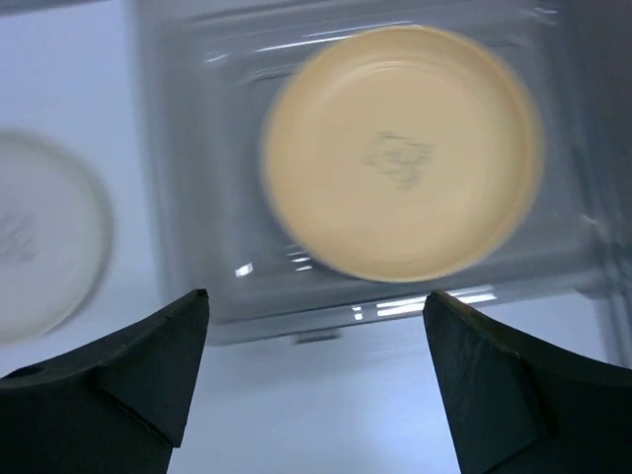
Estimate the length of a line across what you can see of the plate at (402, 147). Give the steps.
Real size ≈ 19.7 cm
Opposite edges: (402, 27), (402, 280)
Size in the image = 280 - 27 = 253 px
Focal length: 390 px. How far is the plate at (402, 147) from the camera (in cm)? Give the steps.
Depth = focal length * real size / size in the image = 390 * 19.7 / 253 = 30.4 cm
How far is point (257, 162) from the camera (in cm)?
37.5
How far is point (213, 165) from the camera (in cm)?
37.5
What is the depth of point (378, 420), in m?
0.357
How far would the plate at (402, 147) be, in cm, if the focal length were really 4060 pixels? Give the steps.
Depth = focal length * real size / size in the image = 4060 * 19.7 / 253 = 316.1 cm
